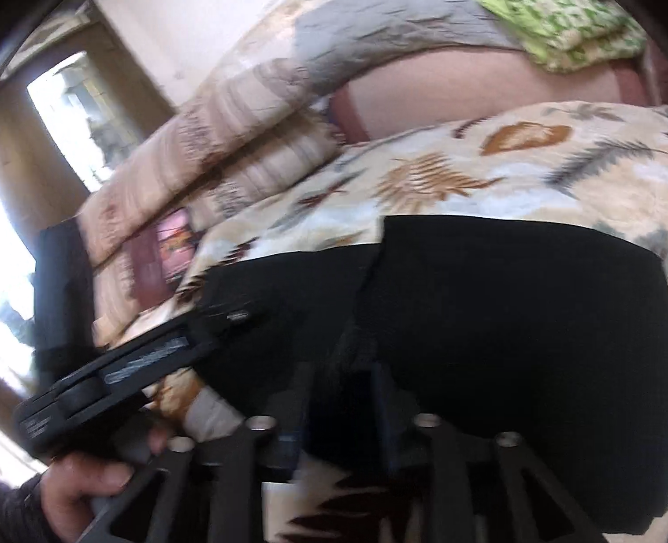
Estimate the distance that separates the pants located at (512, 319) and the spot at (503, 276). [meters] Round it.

0.03 meters.

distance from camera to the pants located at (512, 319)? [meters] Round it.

0.11 meters.

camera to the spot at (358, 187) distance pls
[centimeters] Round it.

35 centimeters.

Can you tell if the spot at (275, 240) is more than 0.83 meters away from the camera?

No.

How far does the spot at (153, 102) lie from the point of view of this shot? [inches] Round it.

39 inches.

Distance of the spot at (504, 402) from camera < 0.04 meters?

No.

